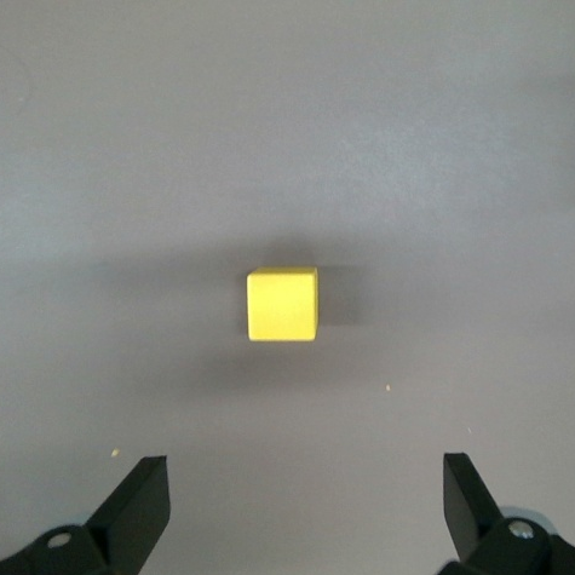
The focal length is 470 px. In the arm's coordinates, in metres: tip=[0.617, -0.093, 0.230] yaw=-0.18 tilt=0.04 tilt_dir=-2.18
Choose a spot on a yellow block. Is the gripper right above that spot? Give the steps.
Yellow block: at (281, 293)
Spot straight below the gripper: (325, 323)
Error right in the picture: about -0.030 m
Error up in the picture: about 0.033 m
Picture right, in the arm's axes = (cos(yaw), sin(yaw)) = (cos(-0.18), sin(-0.18)) = (0.984, -0.179)
Picture up, in the arm's axes = (-sin(yaw), cos(yaw)) = (0.179, 0.984)
Move = error right * picture right + error up * picture up = -0.030 * (0.984, -0.179) + 0.033 * (0.179, 0.984) = (-0.024, 0.038) m
Goal = tip + move = (0.617, -0.093) + (-0.024, 0.038) = (0.593, -0.055) m
Length of the move = sqrt((-0.024)^2 + 0.038^2) = 0.045 m
Lined up (within 0.02 m)? 0.045 >= 0.02, so no
